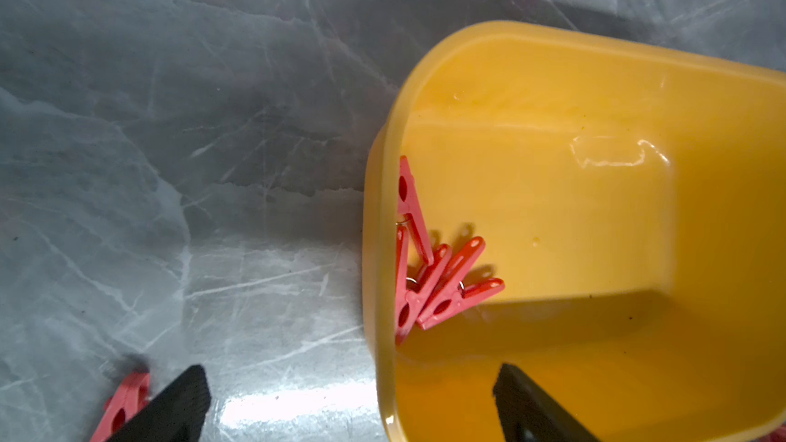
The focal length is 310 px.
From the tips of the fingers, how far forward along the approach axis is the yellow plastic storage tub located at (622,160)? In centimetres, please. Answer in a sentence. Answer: The approach-axis offset between the TCP and the yellow plastic storage tub located at (622,160) is 13.1 cm.
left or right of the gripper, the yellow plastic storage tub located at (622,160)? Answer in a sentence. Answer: With the gripper as reference, the yellow plastic storage tub located at (622,160) sits to the right.
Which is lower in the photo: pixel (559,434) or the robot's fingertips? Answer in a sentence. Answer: Pixel (559,434) is lower in the photo.
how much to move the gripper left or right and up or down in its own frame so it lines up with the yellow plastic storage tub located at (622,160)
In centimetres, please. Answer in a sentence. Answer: To line the gripper up with the yellow plastic storage tub located at (622,160) in its own frame, it should move 17.4 cm to the right and 2.2 cm up.
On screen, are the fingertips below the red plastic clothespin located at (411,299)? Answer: Yes.
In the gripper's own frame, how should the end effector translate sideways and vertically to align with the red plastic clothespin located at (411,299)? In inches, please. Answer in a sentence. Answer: To line the gripper up with the red plastic clothespin located at (411,299) in its own frame, it should move 1.0 in to the right and 0.9 in down.
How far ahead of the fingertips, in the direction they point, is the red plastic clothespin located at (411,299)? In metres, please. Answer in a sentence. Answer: Along the gripper's pointing direction, the red plastic clothespin located at (411,299) lies ahead of the fingertips by 0.057 m.
